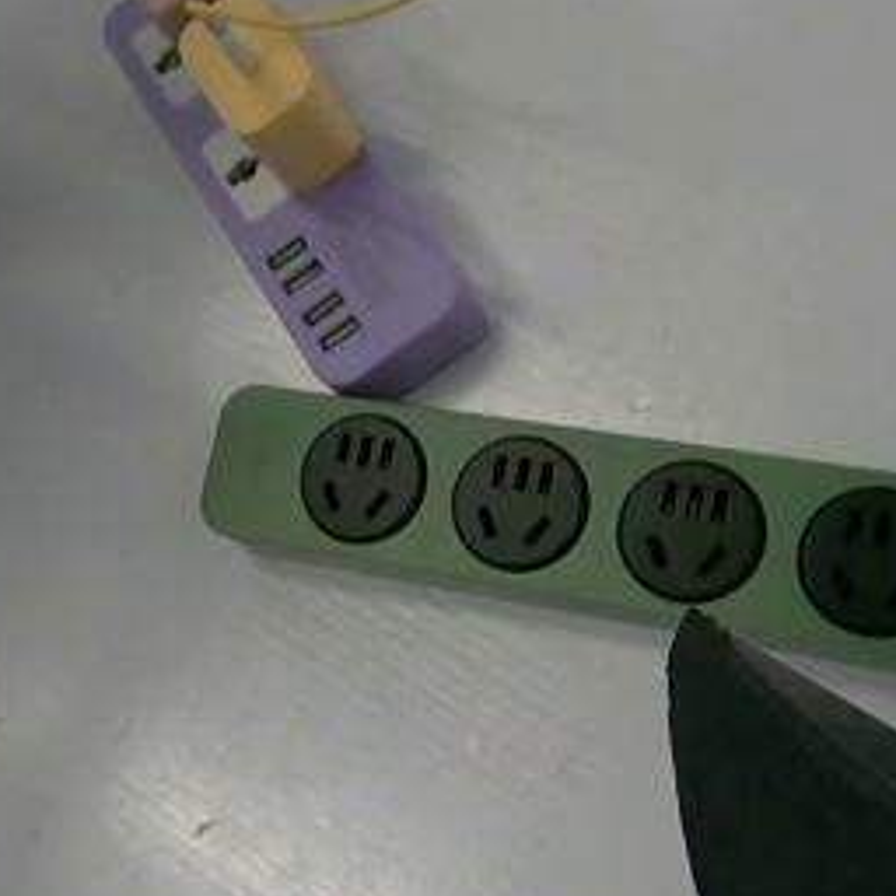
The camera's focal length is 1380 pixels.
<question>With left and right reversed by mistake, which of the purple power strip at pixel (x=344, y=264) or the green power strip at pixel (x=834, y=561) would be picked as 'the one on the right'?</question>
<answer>the purple power strip</answer>
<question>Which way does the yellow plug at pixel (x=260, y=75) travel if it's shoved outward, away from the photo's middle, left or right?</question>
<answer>left</answer>
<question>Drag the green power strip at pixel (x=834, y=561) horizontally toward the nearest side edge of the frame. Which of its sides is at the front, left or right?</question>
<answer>right</answer>
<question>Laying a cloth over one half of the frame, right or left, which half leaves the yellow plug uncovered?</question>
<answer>right</answer>
